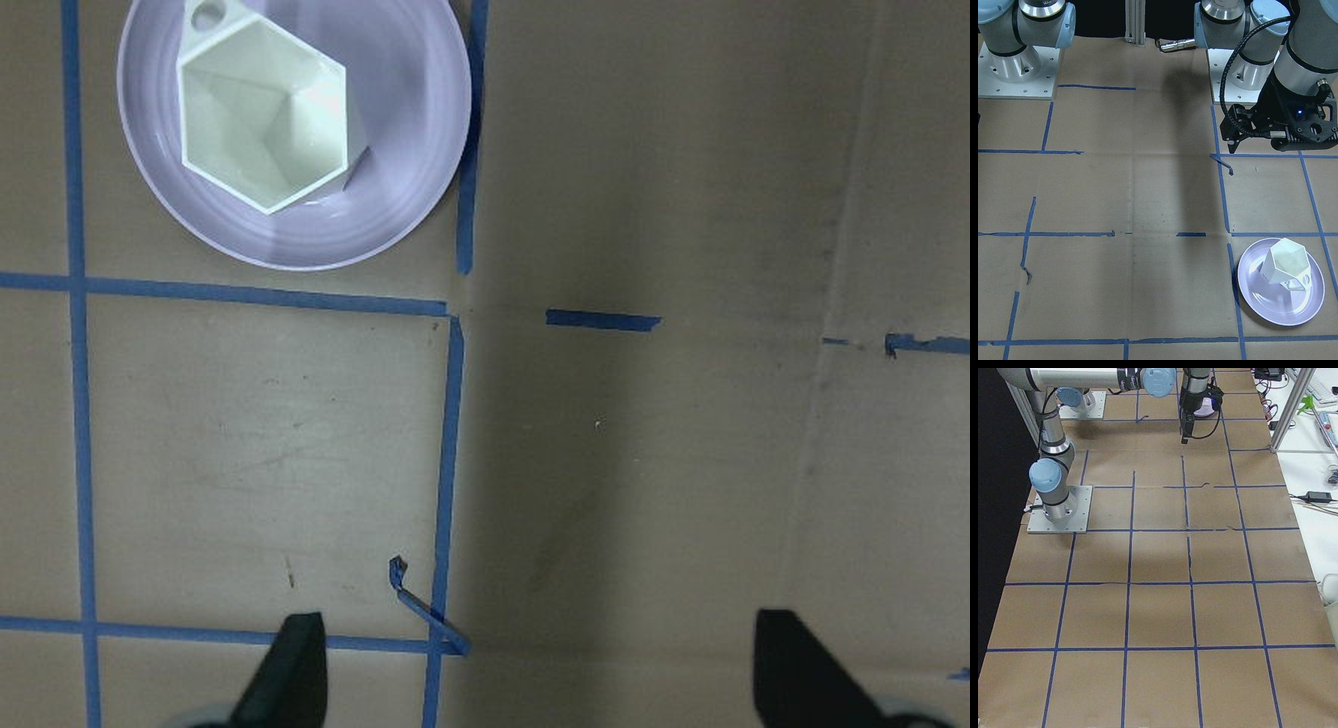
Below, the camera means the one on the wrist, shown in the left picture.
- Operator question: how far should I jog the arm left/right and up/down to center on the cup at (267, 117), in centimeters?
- Left by 14.4 centimeters, up by 17.7 centimeters.
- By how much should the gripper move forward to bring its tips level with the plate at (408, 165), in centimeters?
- Roughly 27.7 centimeters.
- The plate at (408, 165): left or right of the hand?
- Left.
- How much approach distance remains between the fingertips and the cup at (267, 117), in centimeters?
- Roughly 27.4 centimeters.
